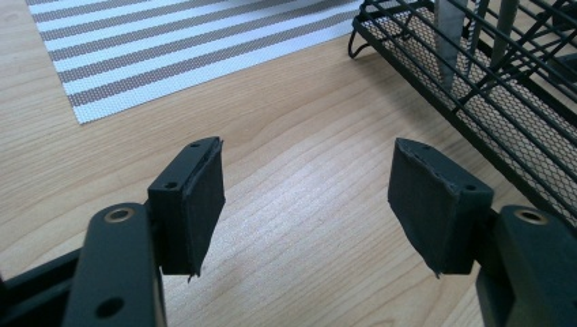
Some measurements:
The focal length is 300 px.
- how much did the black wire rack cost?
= can't tell from the photo
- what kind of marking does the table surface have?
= it has a light wood grain pattern.
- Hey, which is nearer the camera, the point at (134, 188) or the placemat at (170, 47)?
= point at (134, 188)
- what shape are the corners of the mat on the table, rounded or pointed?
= the corner that's in view is pointed.
